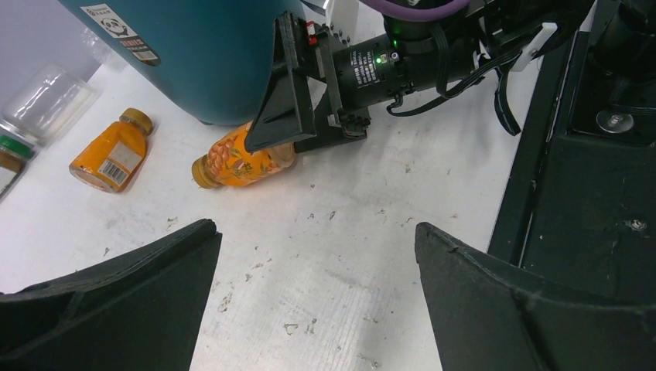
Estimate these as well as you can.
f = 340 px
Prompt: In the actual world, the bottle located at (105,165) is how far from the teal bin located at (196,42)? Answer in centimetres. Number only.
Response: 23.1

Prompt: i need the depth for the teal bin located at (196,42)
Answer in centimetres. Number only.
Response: 30.5

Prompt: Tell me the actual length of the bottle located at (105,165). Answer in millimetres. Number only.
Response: 117

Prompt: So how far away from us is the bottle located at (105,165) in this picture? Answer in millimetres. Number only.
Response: 427

